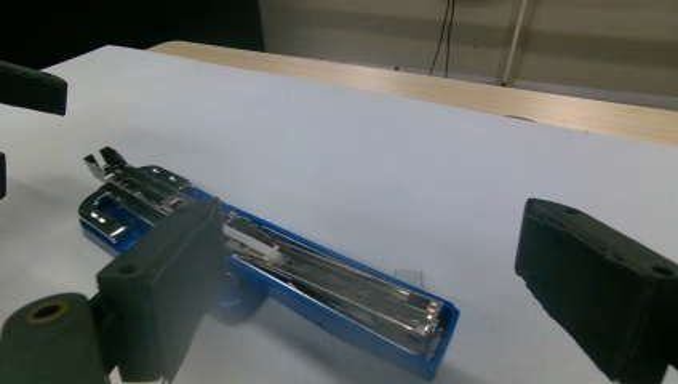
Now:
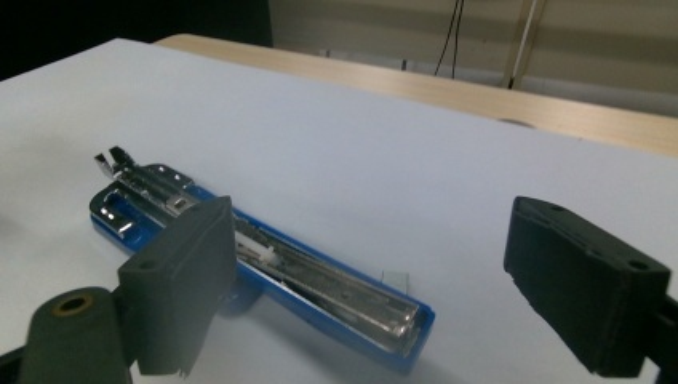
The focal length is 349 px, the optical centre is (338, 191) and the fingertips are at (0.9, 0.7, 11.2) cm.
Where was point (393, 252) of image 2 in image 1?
[403, 250]
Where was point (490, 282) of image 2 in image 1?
[506, 279]
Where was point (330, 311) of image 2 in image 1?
[343, 312]
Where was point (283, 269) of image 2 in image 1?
[290, 269]
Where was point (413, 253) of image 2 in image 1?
[424, 251]
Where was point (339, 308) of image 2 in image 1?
[354, 308]
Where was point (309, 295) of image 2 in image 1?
[320, 295]
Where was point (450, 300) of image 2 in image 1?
[467, 298]
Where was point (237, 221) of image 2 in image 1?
[238, 220]
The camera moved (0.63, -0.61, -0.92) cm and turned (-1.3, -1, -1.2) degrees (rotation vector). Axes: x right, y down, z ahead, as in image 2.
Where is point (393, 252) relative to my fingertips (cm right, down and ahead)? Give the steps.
Same point in image 1: (403, 250)
Lens distortion: small
Corrected for the turn = (403, 250) rotated by (1.3, 1, 1.2) degrees = (408, 243)
Parallax in x = 408 - 393 = 15 px
Pixels from centre = 408 - 338 = 70 px
Depth = (focal length * move right - pixels from centre * move ahead) / parallax = (349 * 0.63 - 70 * (-0.92)) / 15 = (219.87 - (-64.4)) / 15 = 284.27 / 15 = 19.0 cm
Right of the camera = (x - centre x) * depth / focal length = (393 - 338) * 19.0 / 349 = 3.0 cm
Down from the camera = (y - centre y) * depth / focal length = (252 - 191) * 19.0 / 349 = 3.3 cm
Offset = (right, down, depth) - fingertips = (3.0, 3.3, 19.0) - (0.9, 0.7, 11.2) = (2.1, 2.6, 7.8) cm
Is that point where the fingertips would close? no
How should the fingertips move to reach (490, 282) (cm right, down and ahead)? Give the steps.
Same point in image 1: (506, 279)
Lens distortion: small
Corrected for the turn = (506, 279) rotated by (1.3, 1, 1.2) degrees = (511, 275)
Parallax in x = 511 - 490 = 21 px
Pixels from centre = 511 - 338 = 173 px
Depth = (focal length * move right - pixels from centre * move ahead) / parallax = (349 * 0.63 - 173 * (-0.92)) / 21 = (219.87 - (-159.16)) / 21 = 379.03 / 21 = 18.0 cm
Right of the camera = (x - centre x) * depth / focal length = (490 - 338) * 18.0 / 349 = 7.8 cm
Down from the camera = (y - centre y) * depth / focal length = (282 - 191) * 18.0 / 349 = 4.7 cm
Offset = (right, down, depth) - fingertips = (7.8, 4.7, 18.0) - (0.9, 0.7, 11.2) = (6.9, 4.0, 6.8) cm
Is that point where the fingertips would close? no
